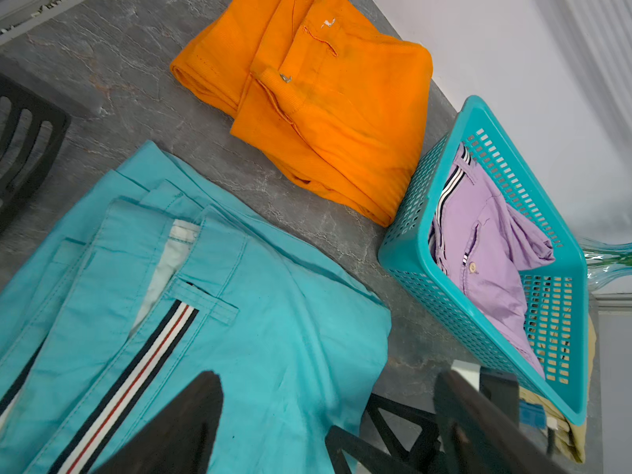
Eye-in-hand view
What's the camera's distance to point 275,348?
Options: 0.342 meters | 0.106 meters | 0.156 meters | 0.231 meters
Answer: 0.231 meters
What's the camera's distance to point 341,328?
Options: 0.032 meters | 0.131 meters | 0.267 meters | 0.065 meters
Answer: 0.267 meters
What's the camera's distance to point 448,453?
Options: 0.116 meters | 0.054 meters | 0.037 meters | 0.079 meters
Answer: 0.079 meters
